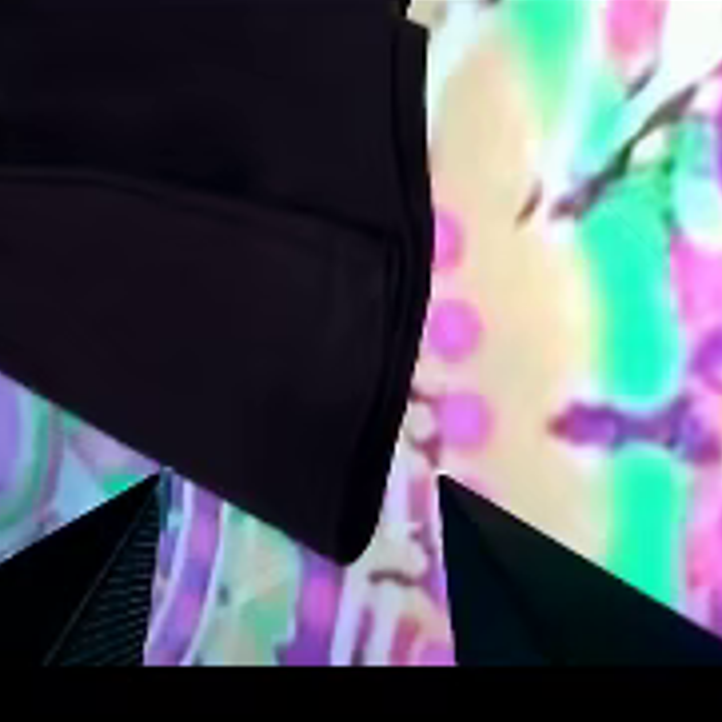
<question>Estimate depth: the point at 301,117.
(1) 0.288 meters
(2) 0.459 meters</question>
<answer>(1)</answer>
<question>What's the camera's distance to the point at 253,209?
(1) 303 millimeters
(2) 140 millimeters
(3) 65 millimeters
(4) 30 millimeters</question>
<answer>(1)</answer>
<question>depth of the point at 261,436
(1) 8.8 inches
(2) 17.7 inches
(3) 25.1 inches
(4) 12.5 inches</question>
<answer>(4)</answer>
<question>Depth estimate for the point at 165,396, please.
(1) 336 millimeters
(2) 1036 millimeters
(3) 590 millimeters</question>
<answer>(1)</answer>
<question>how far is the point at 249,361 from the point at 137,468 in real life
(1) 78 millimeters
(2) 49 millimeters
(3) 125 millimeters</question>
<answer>(1)</answer>
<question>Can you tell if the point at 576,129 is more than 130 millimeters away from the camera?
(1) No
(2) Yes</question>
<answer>(2)</answer>
